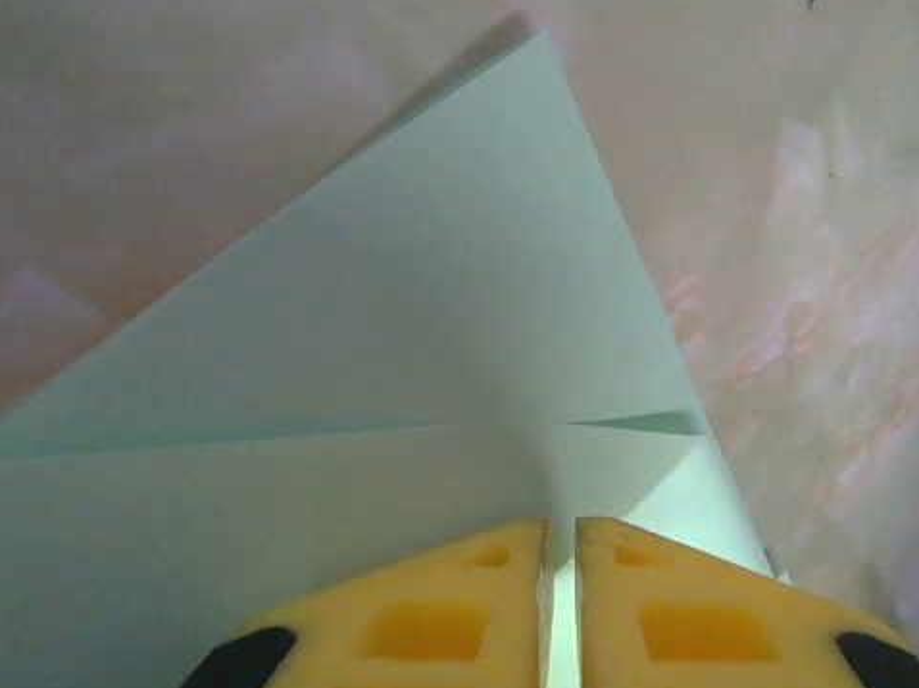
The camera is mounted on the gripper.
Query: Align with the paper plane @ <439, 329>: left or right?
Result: left
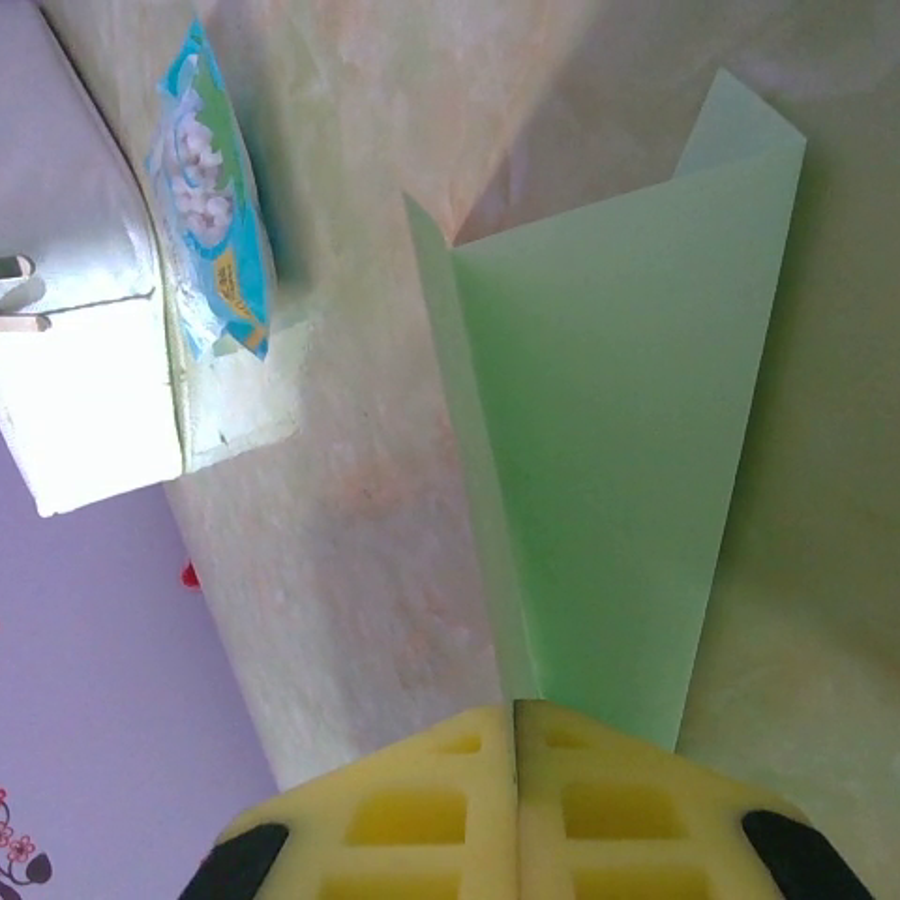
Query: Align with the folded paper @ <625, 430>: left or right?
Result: right
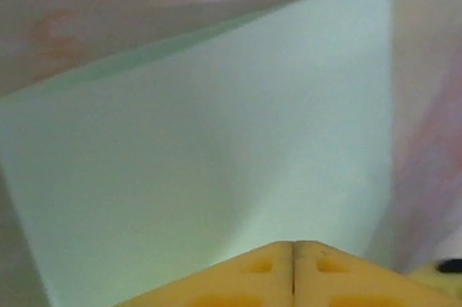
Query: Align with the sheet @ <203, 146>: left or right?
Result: left
